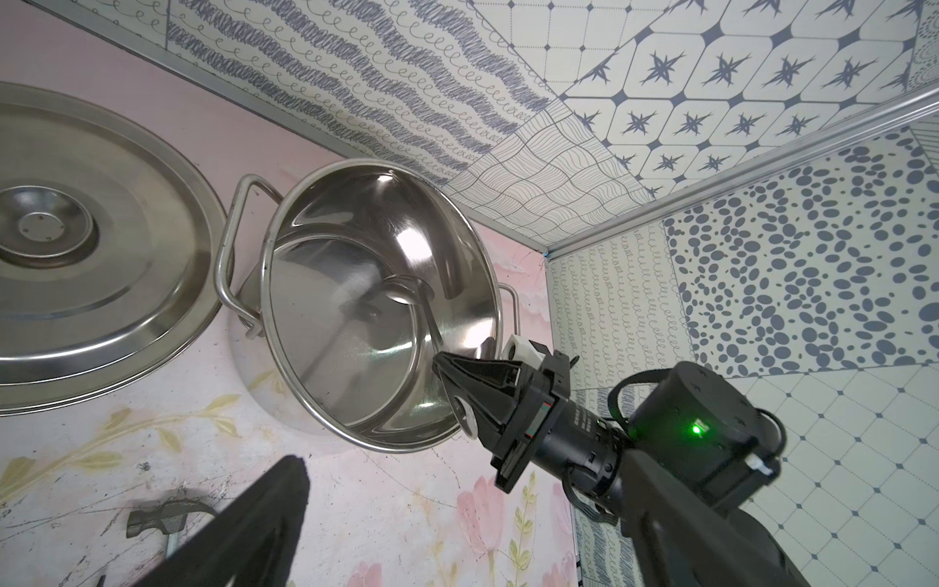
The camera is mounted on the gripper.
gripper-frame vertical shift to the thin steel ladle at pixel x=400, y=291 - down 0.146 m
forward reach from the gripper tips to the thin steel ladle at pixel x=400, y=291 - 0.384 m
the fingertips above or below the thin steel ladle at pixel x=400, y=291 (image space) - below
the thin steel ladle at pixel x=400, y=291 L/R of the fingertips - left
